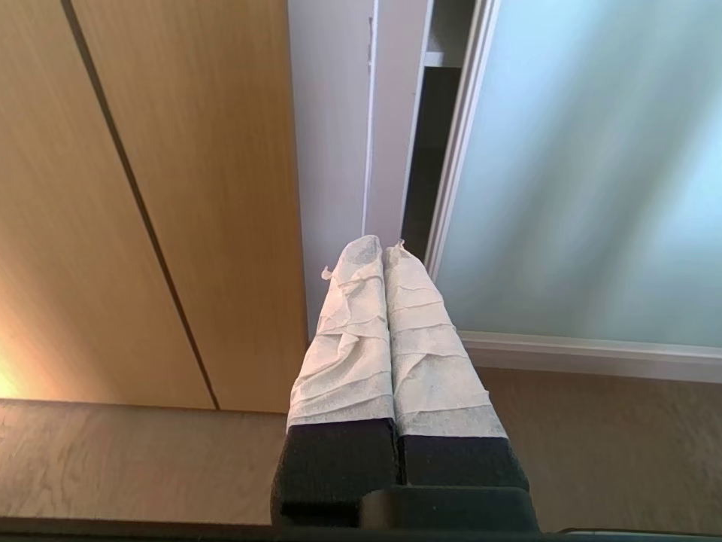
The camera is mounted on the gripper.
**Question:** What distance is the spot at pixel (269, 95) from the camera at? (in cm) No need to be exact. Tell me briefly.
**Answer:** Roughly 40 cm.

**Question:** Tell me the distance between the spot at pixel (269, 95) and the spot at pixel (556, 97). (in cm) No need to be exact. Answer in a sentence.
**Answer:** I'd say 34 cm.

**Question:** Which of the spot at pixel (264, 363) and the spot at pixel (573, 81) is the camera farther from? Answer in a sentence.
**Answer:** The farther one is the spot at pixel (264, 363).

